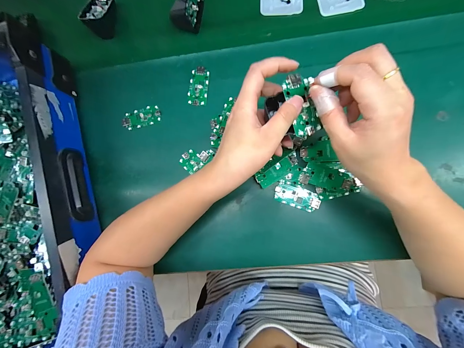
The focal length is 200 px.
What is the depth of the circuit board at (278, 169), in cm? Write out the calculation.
Edges: (256, 181), (296, 156)
Actual size ≈ 6.9 cm
Size in pixels = √((296 - 256)² + (181 - 156)²) = 47 px
Distance = focal length · actual size / size in pixels = 200 · 6.9 / 47 = 29.4 cm
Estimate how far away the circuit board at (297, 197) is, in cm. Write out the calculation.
Edges: (275, 188), (320, 205)
Actual size ≈ 7.0 cm
Size in pixels = √((320 - 275)² + (205 - 188)²) = 48 px
Distance = focal length · actual size / size in pixels = 200 · 7.0 / 48 = 29.2 cm
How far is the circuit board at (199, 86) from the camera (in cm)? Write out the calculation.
Edges: (201, 66), (196, 106)
Actual size ≈ 6.5 cm
Size in pixels = √((201 - 196)² + (106 - 66)²) = 40 px
Distance = focal length · actual size / size in pixels = 200 · 6.5 / 40 = 32.5 cm
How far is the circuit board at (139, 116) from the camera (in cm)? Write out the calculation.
Edges: (121, 123), (161, 112)
Actual size ≈ 6.7 cm
Size in pixels = √((161 - 121)² + (123 - 112)²) = 41 px
Distance = focal length · actual size / size in pixels = 200 · 6.7 / 41 = 32.7 cm
